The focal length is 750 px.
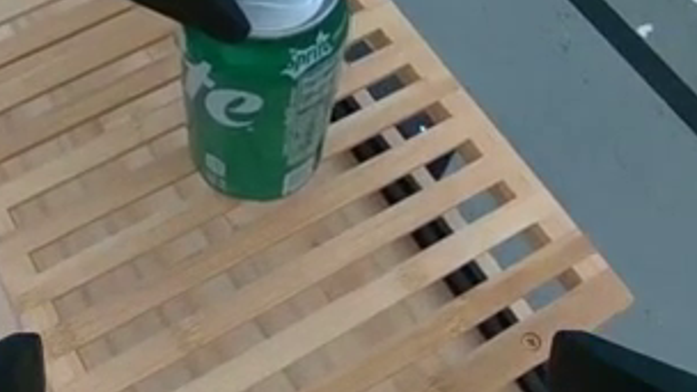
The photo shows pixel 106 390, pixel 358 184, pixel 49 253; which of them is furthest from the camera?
pixel 358 184

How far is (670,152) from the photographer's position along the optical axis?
163.0cm

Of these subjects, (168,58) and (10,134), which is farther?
(168,58)

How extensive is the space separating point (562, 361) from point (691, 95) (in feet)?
5.74

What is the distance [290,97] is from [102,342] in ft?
0.49

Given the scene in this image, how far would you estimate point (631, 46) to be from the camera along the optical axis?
1.74 m

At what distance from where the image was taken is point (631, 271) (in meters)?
1.49

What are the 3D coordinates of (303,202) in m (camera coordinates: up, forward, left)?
(-0.004, 0.369, 0.023)

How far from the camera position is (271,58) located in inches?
10.32

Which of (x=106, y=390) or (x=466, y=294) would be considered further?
(x=466, y=294)

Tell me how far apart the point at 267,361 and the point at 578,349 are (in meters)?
0.24

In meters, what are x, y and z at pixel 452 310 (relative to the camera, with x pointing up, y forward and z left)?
(-0.053, 0.356, -0.047)

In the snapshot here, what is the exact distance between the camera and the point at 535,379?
500mm

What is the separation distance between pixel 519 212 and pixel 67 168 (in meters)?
0.23

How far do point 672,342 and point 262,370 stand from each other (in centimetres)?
127.8

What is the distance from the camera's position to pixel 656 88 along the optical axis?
1701 mm

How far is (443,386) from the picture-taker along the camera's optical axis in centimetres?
33.9

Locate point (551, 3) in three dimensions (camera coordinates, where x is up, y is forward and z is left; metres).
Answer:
(0.428, 1.777, -0.443)

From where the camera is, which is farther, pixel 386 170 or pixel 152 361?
pixel 386 170

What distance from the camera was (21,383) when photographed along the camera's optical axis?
9.0 cm

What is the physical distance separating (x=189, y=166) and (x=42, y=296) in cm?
9.5

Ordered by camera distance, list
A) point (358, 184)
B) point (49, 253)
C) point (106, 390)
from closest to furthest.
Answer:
point (106, 390)
point (49, 253)
point (358, 184)

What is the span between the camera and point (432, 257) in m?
0.37
